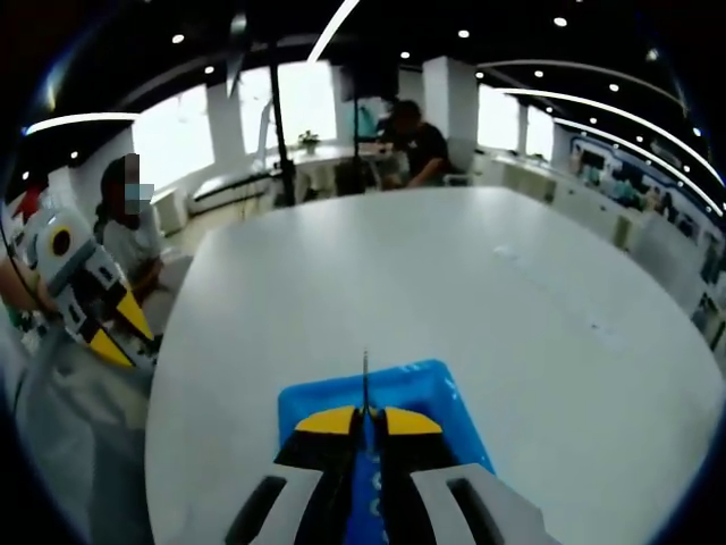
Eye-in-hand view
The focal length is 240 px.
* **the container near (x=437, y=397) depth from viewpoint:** 17.8cm
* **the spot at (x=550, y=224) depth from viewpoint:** 57.5cm
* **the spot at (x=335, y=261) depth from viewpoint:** 39.9cm
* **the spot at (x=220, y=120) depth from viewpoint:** 265.3cm
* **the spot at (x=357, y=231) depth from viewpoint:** 49.6cm
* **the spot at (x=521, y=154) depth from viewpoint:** 410.6cm
